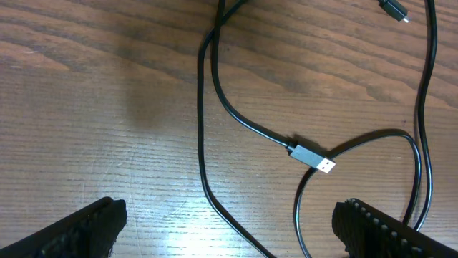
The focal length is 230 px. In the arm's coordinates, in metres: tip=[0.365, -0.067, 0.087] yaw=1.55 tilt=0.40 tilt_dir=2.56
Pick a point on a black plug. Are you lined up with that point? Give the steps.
Black plug: at (396, 11)
Spot straight below the gripper: (203, 157)
Gap right in the picture: about 0.162 m
Gap up in the picture: about 0.123 m
Picture right, in the arm's axes = (cos(yaw), sin(yaw)) = (cos(1.55), sin(1.55)) = (0.021, 1.000)
Picture up, in the arm's axes = (-sin(yaw), cos(yaw)) = (-1.000, 0.021)
Move = gap right * picture right + gap up * picture up = 0.162 * (0.021, 1.000) + 0.123 * (-1.000, 0.021) = (-0.120, 0.165) m
Target = tip + move = (0.365, -0.067) + (-0.120, 0.165) = (0.245, 0.098) m
Length of the move = sqrt((-0.120)^2 + 0.165^2) = 0.204 m
Lined up (within 0.02 m)? 0.204 >= 0.02, so no
